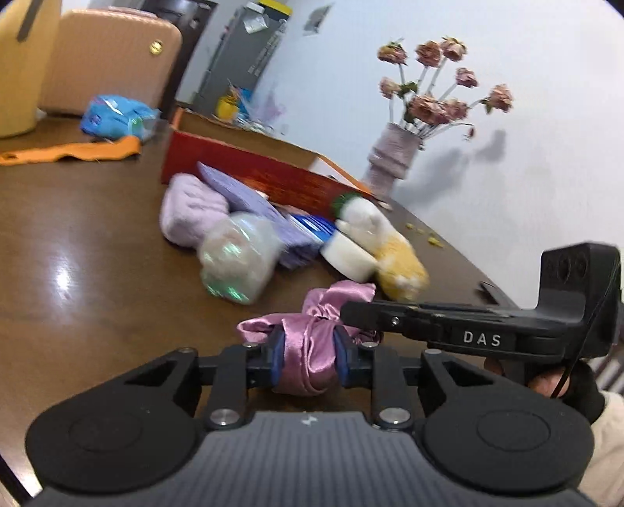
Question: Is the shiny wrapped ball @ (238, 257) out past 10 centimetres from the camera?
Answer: Yes.

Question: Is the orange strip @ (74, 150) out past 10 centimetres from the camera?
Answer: Yes.

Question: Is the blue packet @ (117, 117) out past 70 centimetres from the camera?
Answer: No.

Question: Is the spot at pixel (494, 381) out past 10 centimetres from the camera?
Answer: No.

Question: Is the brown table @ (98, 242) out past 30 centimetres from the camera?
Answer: No.

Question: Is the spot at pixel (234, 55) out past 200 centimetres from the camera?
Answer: Yes.

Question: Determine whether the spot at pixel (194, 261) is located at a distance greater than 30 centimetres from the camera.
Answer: No.

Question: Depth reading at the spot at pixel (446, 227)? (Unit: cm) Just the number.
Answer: 89.7

